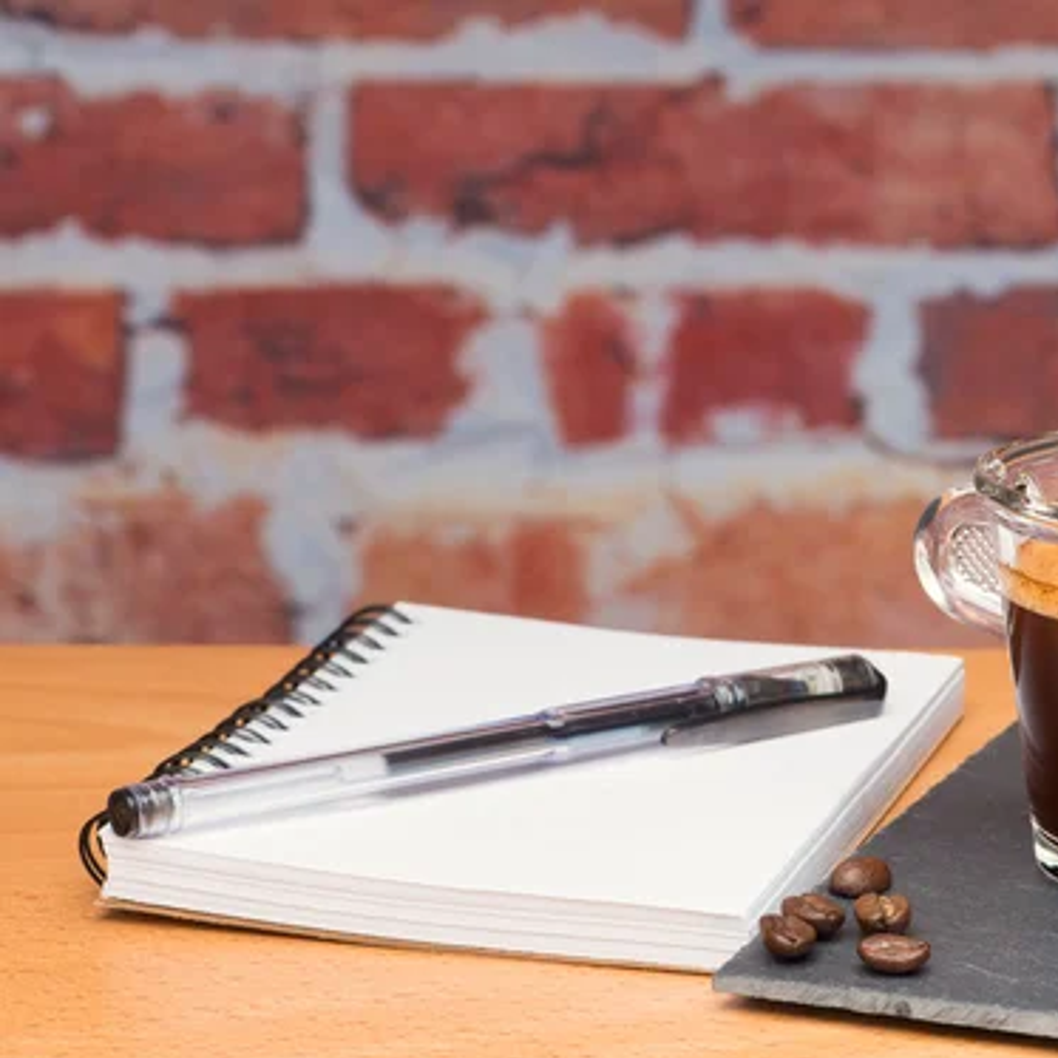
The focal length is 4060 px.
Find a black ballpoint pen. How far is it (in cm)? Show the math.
Pixel: (511, 747)
Edges: (109, 815), (880, 679)
Size in pixels = √((880 − 109)² + (815 − 679)²) = 783 px
True size ≈ 13.3 cm
Distance = focal length × true size / size in pixels = 4060 × 13.3 / 783 = 69.0 cm
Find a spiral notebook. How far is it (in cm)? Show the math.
Pixel: (543, 826)
Edges: (83, 835), (926, 758)
Size in pixels = √((926 − 83)² + (835 − 758)²) = 847 px
True size ≈ 13.7 cm
Distance = focal length × true size / size in pixels = 4060 × 13.7 / 847 = 65.7 cm
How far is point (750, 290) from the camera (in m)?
1.030
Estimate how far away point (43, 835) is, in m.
0.692
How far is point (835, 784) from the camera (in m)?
0.683
